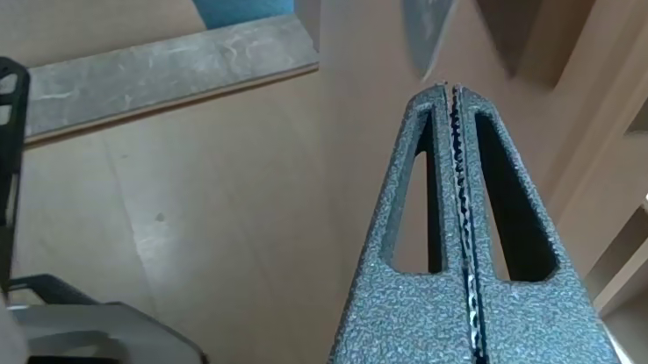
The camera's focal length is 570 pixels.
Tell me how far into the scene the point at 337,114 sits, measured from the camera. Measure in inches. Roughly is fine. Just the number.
46
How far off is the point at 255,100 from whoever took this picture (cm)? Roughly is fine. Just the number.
143
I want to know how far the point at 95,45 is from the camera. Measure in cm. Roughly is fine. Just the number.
154
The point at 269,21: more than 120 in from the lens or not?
No
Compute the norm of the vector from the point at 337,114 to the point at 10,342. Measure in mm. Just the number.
730
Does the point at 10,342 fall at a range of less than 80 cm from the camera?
Yes
